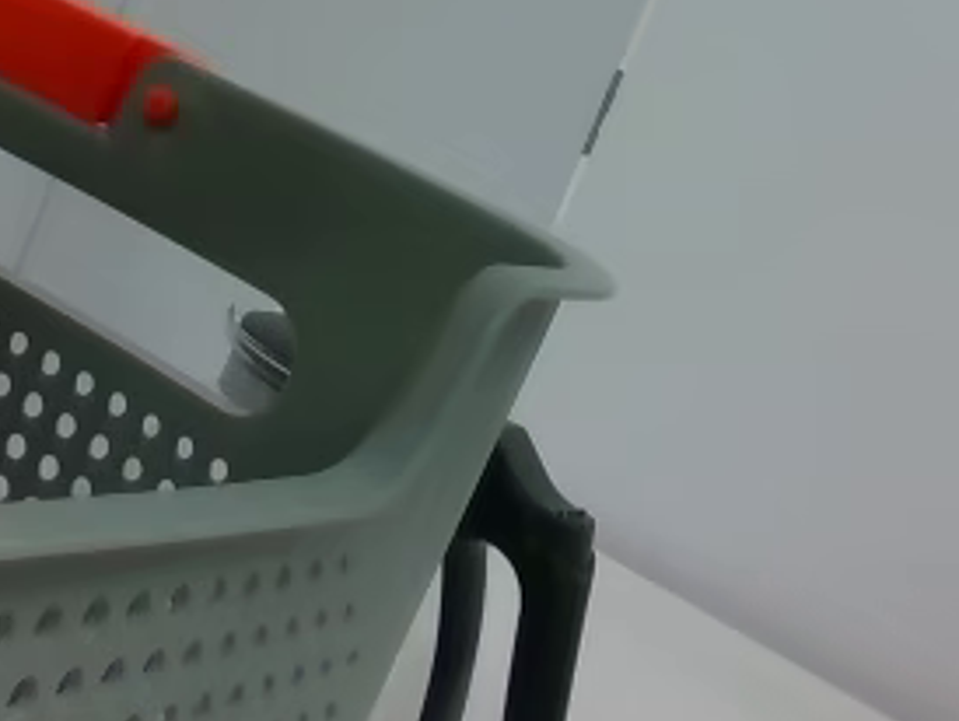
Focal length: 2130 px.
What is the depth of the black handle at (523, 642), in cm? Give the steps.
Real span: about 3.9 cm
Endpoints: (438, 626), (579, 653)
Apparent span = sqrt((579 - 438)^2 + (653 - 626)^2) = 144 px
Distance from the camera = focal length * real span / apparent span = 2130 * 3.9 / 144 = 57.7 cm
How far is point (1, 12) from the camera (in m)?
0.49
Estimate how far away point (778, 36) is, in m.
0.96
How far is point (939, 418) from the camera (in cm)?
90.5
